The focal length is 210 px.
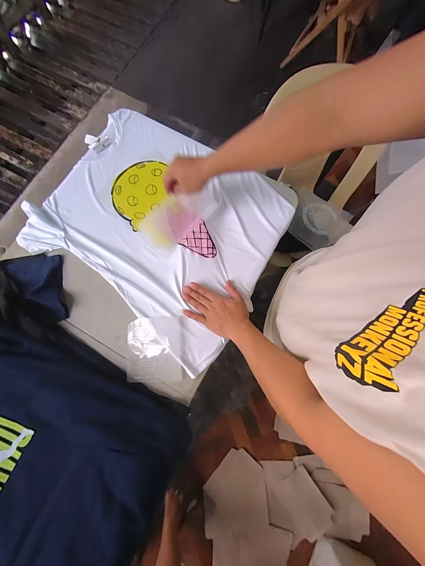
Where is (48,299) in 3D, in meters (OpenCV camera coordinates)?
(-0.393, 0.039, 0.513)

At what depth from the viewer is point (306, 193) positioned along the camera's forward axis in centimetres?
96.9

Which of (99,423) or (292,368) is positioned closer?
(292,368)

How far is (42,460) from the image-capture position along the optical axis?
1.448ft

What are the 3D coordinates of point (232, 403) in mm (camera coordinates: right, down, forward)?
(119, 703, 1245)

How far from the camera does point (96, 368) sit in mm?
485

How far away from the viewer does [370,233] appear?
0.276m

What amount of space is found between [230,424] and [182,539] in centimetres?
69.5

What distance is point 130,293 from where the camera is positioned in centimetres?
53.9

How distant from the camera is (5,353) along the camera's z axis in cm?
45.9

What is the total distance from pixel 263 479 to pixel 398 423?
1396mm

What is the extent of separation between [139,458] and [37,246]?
55.6 cm

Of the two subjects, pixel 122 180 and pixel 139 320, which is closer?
pixel 139 320

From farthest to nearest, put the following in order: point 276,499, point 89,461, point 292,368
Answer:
point 276,499 → point 89,461 → point 292,368

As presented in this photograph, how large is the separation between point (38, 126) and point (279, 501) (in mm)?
2977

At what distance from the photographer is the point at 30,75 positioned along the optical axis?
1771 mm

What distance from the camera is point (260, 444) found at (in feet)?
3.966

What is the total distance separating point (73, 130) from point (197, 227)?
1.795 m

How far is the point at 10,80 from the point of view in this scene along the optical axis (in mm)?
1734

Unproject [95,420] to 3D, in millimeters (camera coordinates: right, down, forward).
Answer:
(-241, 284, 441)

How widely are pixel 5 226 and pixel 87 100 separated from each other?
120.7cm

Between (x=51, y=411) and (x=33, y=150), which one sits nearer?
(x=51, y=411)

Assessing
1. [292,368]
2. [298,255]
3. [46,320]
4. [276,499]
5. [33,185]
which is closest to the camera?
[292,368]
